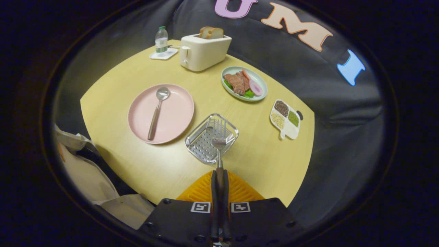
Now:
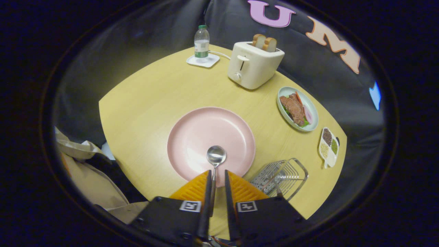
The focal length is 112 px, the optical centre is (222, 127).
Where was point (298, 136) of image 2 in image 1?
[243, 105]
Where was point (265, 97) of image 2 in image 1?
[211, 76]
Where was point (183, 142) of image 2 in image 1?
[140, 116]
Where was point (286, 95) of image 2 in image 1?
[232, 73]
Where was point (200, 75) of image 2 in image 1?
[159, 66]
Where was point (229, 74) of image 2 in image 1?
[180, 62]
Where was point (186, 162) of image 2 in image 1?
[141, 130]
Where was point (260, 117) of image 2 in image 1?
[203, 92]
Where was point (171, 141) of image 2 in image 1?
[131, 116]
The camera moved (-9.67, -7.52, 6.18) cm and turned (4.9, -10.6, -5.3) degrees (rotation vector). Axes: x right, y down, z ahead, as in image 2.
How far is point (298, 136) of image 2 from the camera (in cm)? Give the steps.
Match in image 1: (243, 105)
Lens distortion: too large to triangulate
Depth by eye ≈ 30.2 cm
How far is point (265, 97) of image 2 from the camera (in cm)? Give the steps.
Match in image 1: (211, 76)
Lens distortion: too large to triangulate
Depth by eye ≈ 35.8 cm
